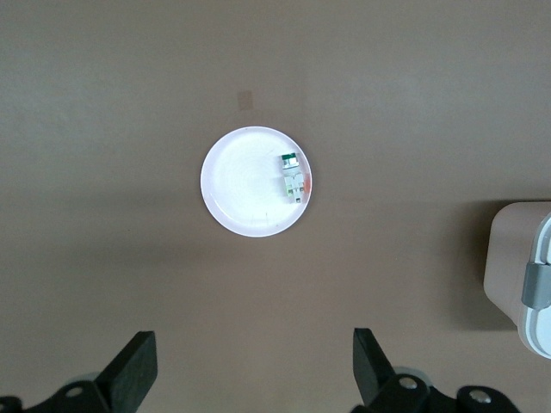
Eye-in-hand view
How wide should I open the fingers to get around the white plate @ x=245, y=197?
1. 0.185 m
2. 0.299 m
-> 1. 0.185 m
